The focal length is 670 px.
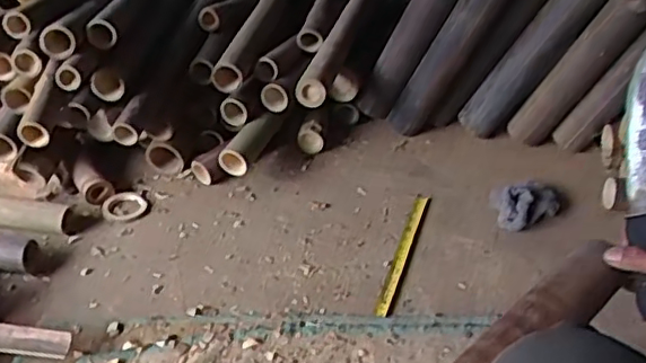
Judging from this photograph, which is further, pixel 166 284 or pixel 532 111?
pixel 532 111

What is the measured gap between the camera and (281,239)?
1.111m

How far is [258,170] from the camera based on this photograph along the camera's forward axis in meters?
1.245

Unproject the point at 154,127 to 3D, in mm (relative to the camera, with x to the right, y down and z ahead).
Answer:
(-303, -96, 1205)

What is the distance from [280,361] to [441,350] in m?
0.222

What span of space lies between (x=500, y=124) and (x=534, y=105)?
76mm

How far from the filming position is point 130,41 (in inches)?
44.21

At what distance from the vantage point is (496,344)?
601 millimetres

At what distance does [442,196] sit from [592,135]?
0.301m

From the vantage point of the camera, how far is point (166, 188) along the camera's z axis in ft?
4.012

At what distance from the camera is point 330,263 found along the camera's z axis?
1067mm

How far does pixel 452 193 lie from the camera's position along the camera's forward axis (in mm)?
1219

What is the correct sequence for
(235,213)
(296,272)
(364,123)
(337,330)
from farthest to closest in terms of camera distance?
(364,123), (235,213), (296,272), (337,330)

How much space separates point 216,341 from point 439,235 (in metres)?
0.407

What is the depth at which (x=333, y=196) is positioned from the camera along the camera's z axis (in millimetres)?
1198

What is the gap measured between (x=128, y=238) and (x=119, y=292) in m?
0.116

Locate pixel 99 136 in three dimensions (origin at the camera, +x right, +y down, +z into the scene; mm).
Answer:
(-398, -80, 1198)

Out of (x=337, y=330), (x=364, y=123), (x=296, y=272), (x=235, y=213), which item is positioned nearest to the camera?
(x=337, y=330)

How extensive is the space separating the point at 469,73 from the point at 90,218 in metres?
0.724

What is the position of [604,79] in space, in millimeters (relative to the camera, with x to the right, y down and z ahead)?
(493, -179, 1174)

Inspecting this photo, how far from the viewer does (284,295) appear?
1.010 metres

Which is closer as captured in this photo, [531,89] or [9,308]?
[9,308]
